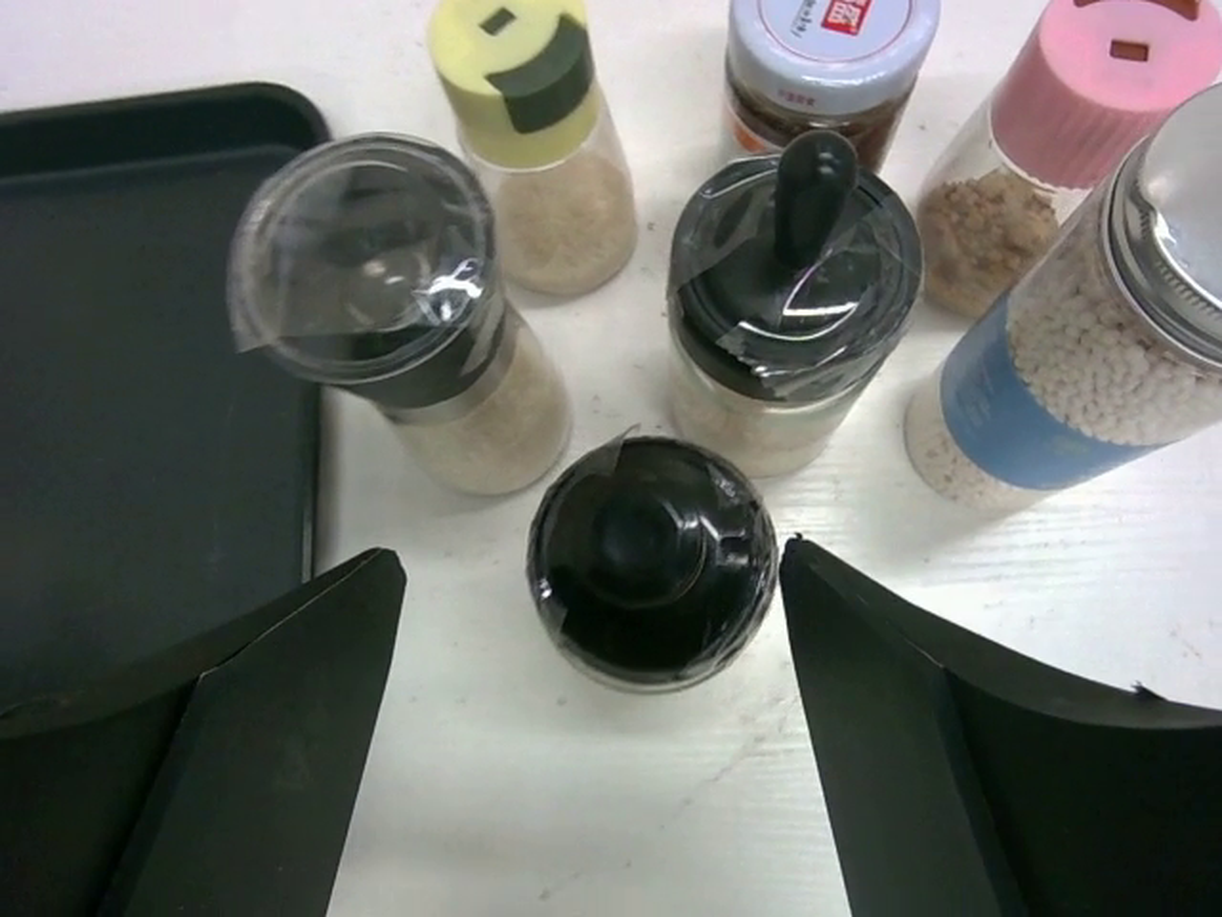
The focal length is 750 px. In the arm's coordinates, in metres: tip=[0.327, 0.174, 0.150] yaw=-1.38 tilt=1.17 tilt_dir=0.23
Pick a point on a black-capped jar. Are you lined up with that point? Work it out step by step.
Black-capped jar: at (653, 556)
Where the gripper would land if lowered straight down: (591, 565)
Gap right in the image ~ 0.012 m
Gap up in the image ~ 0.001 m
Image right, in the arm's axes = (cos(yaw), sin(yaw)) = (cos(-1.38), sin(-1.38)) = (0.190, -0.982)
Image up, in the arm's axes = (-sin(yaw), cos(yaw)) = (0.982, 0.190)
Move = gap right * image right + gap up * image up = 0.012 * (0.190, -0.982) + 0.001 * (0.982, 0.190) = (0.003, -0.012) m
Target = tip + move = (0.327, 0.174) + (0.003, -0.012) = (0.330, 0.162) m
Distance to move = sqrt(0.003**2 + (-0.012)**2) = 0.012 m
Lined up (within 0.02 m)? 0.012 < 0.02, so yes
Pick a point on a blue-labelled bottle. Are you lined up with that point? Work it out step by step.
Blue-labelled bottle: at (1070, 381)
Where the gripper would land if lowered straight down: (591, 565)
Gap right in the image ~ 0.110 m
Gap up in the image ~ 0.042 m
Image right, in the arm's axes = (cos(yaw), sin(yaw)) = (cos(-1.38), sin(-1.38)) = (0.190, -0.982)
Image up, in the arm's axes = (-sin(yaw), cos(yaw)) = (0.982, 0.190)
Move = gap right * image right + gap up * image up = 0.110 * (0.190, -0.982) + 0.042 * (0.982, 0.190) = (0.062, -0.100) m
Target = tip + move = (0.327, 0.174) + (0.062, -0.100) = (0.389, 0.074) m
Distance to move = sqrt(0.062**2 + (-0.100)**2) = 0.118 m
Lined up (within 0.02 m)? 0.118 >= 0.02, so no
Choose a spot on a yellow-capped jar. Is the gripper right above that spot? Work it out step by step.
Yellow-capped jar: at (510, 67)
Where the gripper would land if lowered straight down: (591, 565)
Gap right in the image ~ -0.023 m
Gap up in the image ~ 0.142 m
Image right, in the arm's axes = (cos(yaw), sin(yaw)) = (cos(-1.38), sin(-1.38)) = (0.190, -0.982)
Image up, in the arm's axes = (-sin(yaw), cos(yaw)) = (0.982, 0.190)
Move = gap right * image right + gap up * image up = -0.023 * (0.190, -0.982) + 0.142 * (0.982, 0.190) = (0.135, 0.050) m
Target = tip + move = (0.327, 0.174) + (0.135, 0.050) = (0.462, 0.224) m
Distance to move = sqrt(0.135**2 + 0.050**2) = 0.144 m
Lined up (within 0.02 m)? 0.144 >= 0.02, so no
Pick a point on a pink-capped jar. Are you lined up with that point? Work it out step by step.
Pink-capped jar: at (1129, 85)
Where the gripper would land if lowered straight down: (591, 565)
Gap right in the image ~ 0.138 m
Gap up in the image ~ 0.122 m
Image right, in the arm's axes = (cos(yaw), sin(yaw)) = (cos(-1.38), sin(-1.38)) = (0.190, -0.982)
Image up, in the arm's axes = (-sin(yaw), cos(yaw)) = (0.982, 0.190)
Move = gap right * image right + gap up * image up = 0.138 * (0.190, -0.982) + 0.122 * (0.982, 0.190) = (0.146, -0.112) m
Target = tip + move = (0.327, 0.174) + (0.146, -0.112) = (0.473, 0.062) m
Distance to move = sqrt(0.146**2 + (-0.112)**2) = 0.184 m
Lined up (within 0.02 m)? 0.184 >= 0.02, so no
